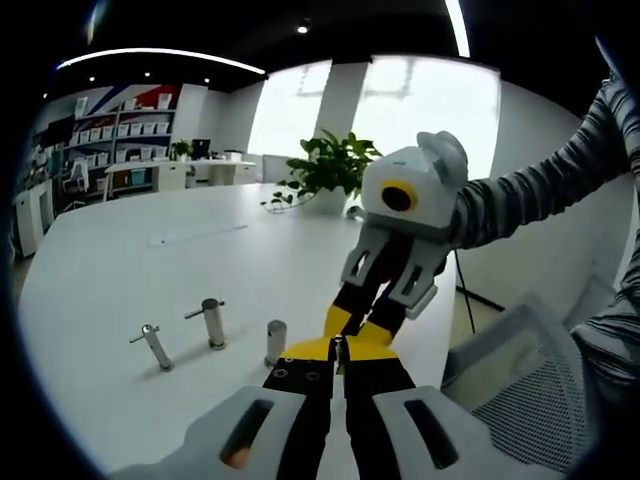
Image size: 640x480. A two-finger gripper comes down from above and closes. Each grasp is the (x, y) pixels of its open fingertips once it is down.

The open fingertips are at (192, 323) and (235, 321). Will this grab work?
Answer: Yes

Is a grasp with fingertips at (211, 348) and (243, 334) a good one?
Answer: No

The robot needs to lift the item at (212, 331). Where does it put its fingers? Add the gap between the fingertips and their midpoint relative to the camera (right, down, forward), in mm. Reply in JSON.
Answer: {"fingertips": [[196, 326], [231, 322]], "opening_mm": 43, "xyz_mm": [-134, 88, 199]}

